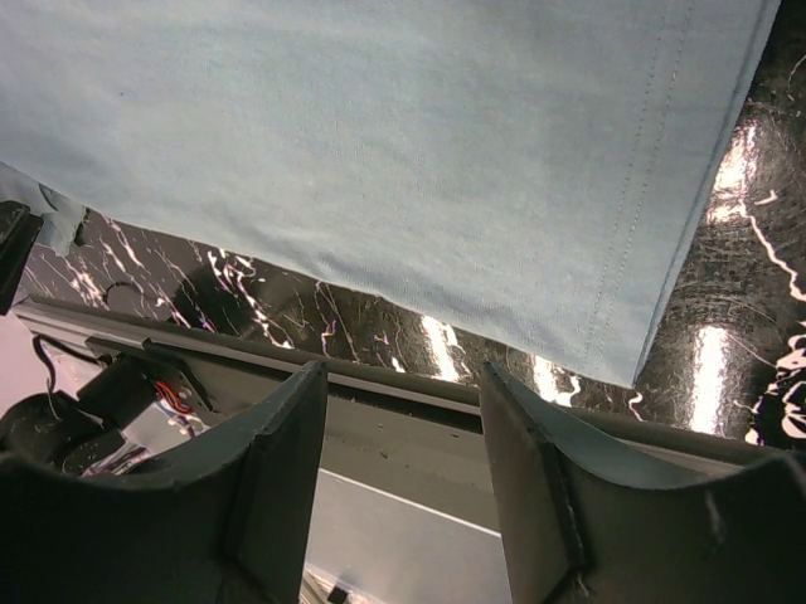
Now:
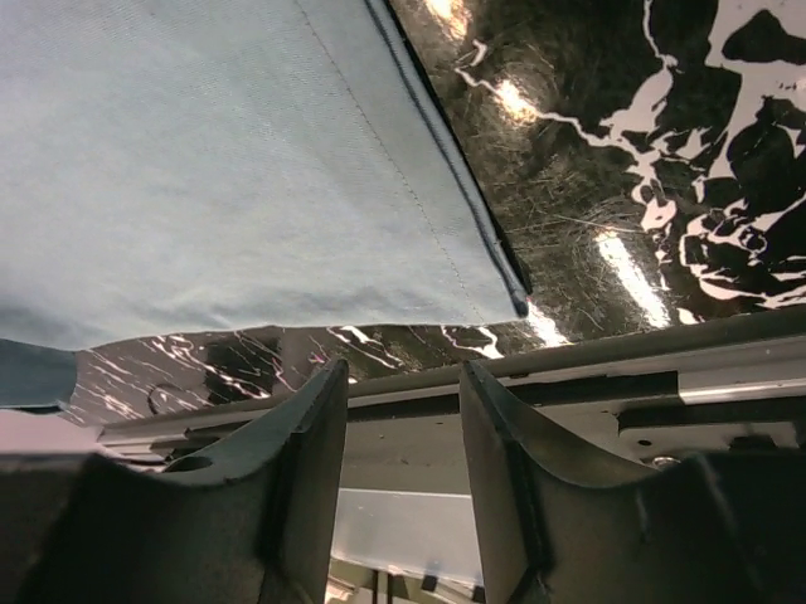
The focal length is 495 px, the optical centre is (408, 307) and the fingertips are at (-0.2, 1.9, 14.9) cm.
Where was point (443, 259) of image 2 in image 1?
[602, 318]
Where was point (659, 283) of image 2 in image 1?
[752, 405]
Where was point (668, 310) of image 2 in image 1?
[741, 426]
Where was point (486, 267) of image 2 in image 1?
[638, 339]
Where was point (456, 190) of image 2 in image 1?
[662, 276]
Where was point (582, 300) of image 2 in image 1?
[682, 391]
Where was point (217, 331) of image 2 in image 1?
[302, 274]
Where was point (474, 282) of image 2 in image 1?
[615, 344]
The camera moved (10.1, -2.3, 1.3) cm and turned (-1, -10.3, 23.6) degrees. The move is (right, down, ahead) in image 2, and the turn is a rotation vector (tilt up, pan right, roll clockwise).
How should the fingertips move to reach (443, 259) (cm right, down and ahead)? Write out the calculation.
In image 1: (602, 318)
Lens distortion: small
Without the rotation = (602, 318) rotated by (1, 10.3, -23.6) degrees = (696, 205)
Parallax in x = 696 − 443 = 253 px
Pixels from centre = 696 − 408 = 288 px
Depth = (focal length × move right − pixels from centre × move ahead) / parallax = (495 × 10.1 − 288 × 1.3) / 253 = (4999.5 − 374.4) / 253 = 4625.1 / 253 = 18.3 cm
Right of the camera = (x − centre x) × depth / focal length = (443 − 408) × 18.3 / 495 = 1.3 cm
Down from the camera = (y − centre y) × depth / focal length = (259 − 307) × 18.3 / 495 = -1.8 cm
From the fingertips = (right, down, depth) − fingertips = (1.3, -1.8, 18.3) − (-0.2, 1.9, 14.9) = (1.5, -3.7, 3.4) cm
If I closed now, would that point be between the fingertips? no
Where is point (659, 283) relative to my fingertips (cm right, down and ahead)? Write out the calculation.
In image 1: (752, 405)
Lens distortion: small
Without the rotation = (752, 405) rotated by (1, 10.3, -23.6) degrees = (914, 222)
Parallax in x = 914 − 659 = 255 px
Pixels from centre = 914 − 408 = 506 px
Depth = (focal length × move right − pixels from centre × move ahead) / parallax = (495 × 10.1 − 506 × 1.3) / 255 = (4999.5 − 657.8) / 255 = 4341.7 / 255 = 17.0 cm
Right of the camera = (x − centre x) × depth / focal length = (659 − 408) × 17.0 / 495 = 8.6 cm
Down from the camera = (y − centre y) × depth / focal length = (283 − 307) × 17.0 / 495 = -0.8 cm
From the fingertips = (right, down, depth) − fingertips = (8.6, -0.8, 17.0) − (-0.2, 1.9, 14.9) = (8.8, -2.7, 2.1) cm
If I closed now, would that point be between the fingertips? no
